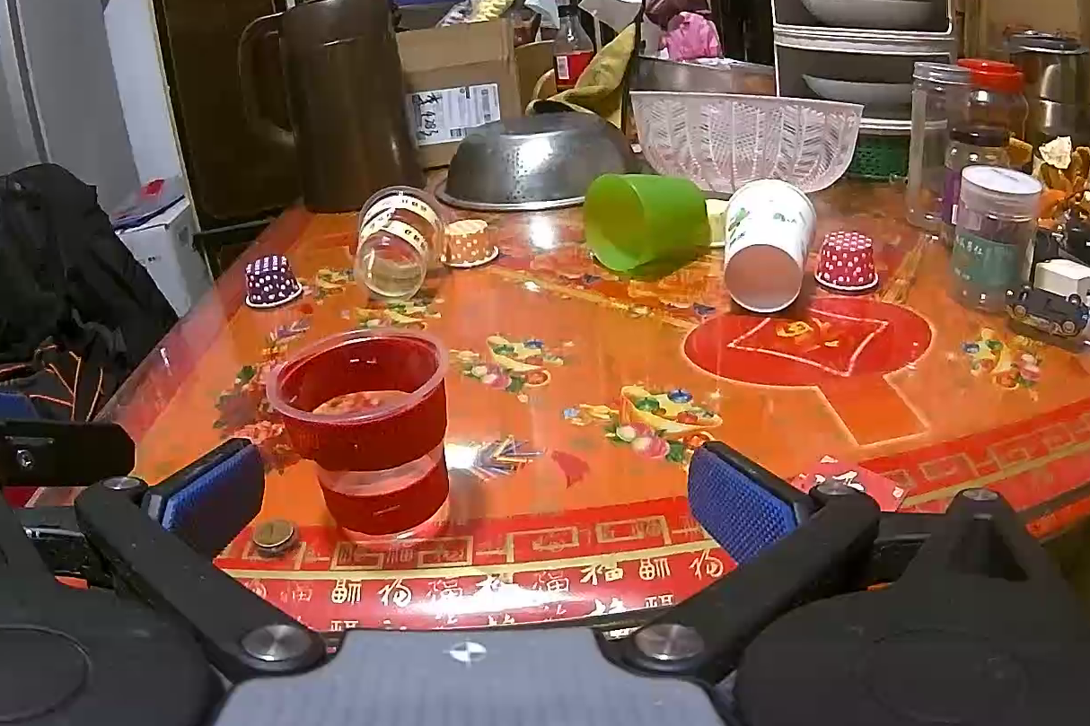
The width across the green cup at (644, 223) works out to 6.9cm.
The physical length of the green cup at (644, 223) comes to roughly 9.9cm.
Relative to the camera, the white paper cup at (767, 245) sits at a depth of 37.9cm.
